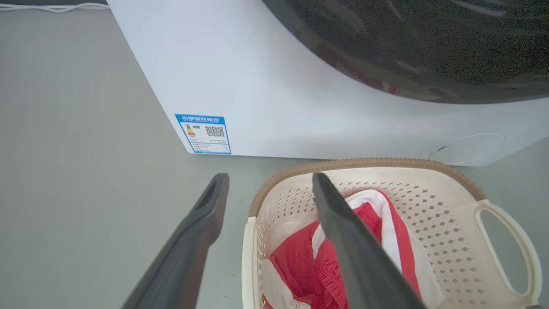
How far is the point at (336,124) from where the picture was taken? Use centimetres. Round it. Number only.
31

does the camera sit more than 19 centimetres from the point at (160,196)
yes

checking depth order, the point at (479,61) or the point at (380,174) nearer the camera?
point at (479,61)

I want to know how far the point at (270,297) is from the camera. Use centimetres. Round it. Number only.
25

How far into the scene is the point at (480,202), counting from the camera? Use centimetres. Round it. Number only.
25

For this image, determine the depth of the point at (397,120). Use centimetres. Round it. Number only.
29

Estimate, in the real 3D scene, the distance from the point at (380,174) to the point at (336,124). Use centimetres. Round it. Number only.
9

